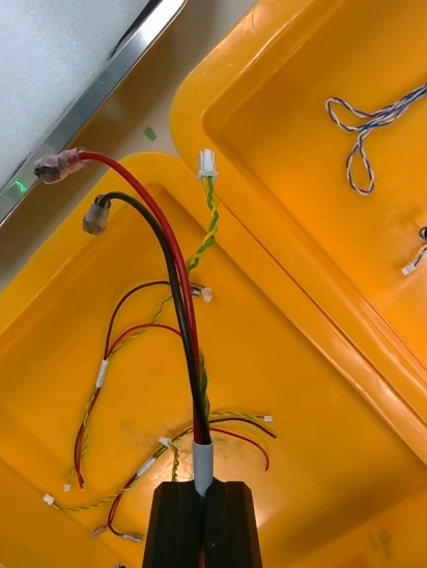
Checking: how far is the surface at (266, 538) from my camera right now (mm)? Leave out the unit.

341

Can you tell if the surface at (114, 494) is closer to the camera than the surface at (240, 321)?

no

Work out whether the surface at (276, 231) or the surface at (319, 202) is the more distant one.

surface at (319, 202)

Work out how far the surface at (94, 340) is from the camera's viewpoint. Use mm. Leave out the unit.

292

What distance separates the surface at (137, 311) from the camera (mm)? Leave out the unit.

283

I'd like to know the distance between the surface at (266, 538) and the surface at (276, 231). Use mm. Leave out the unit.

282

